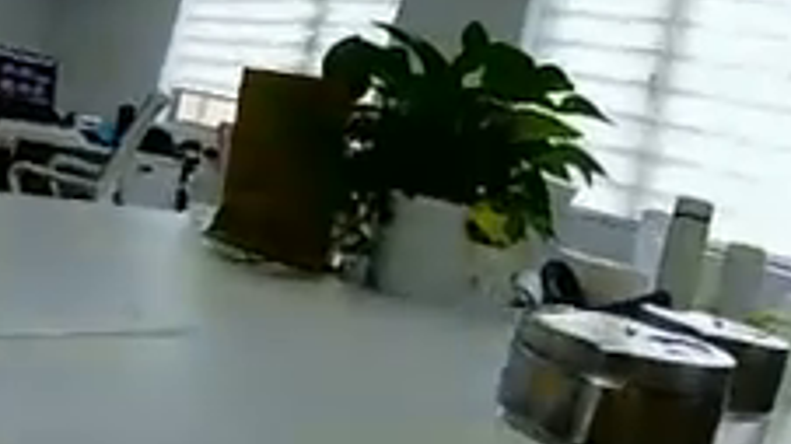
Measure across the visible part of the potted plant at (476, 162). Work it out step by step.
Physical span ≈ 32.1 cm
Edge pixels: (344, 162), (596, 162)
Apparent span = 596 - 344 = 252 px
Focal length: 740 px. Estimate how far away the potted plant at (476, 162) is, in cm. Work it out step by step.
Distance = focal length × physical span / apparent span = 740 × 32.1 / 252 = 94.3 cm
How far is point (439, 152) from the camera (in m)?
0.91
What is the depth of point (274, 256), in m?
0.95
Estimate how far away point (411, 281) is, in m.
0.91
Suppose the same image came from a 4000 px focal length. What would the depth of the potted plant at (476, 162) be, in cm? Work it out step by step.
Distance = focal length × physical span / apparent span = 4000 × 32.1 / 252 = 509.5 cm
